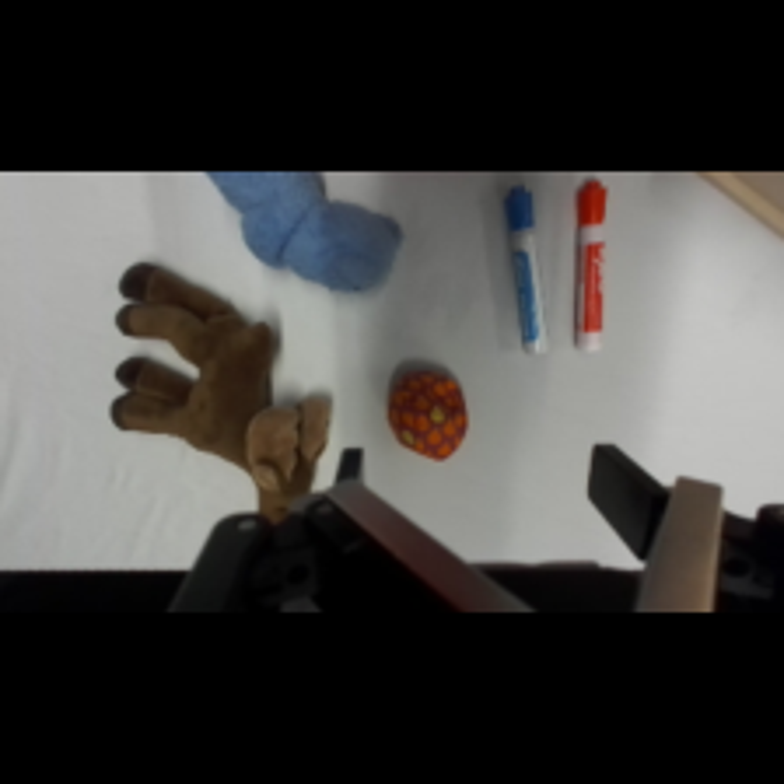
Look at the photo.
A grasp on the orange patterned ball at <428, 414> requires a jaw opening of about 0.06 meters.
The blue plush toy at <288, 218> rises 0.06 meters from the tabletop.
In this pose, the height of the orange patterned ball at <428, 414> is 0.05 meters.
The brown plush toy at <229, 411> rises 0.06 meters from the tabletop.
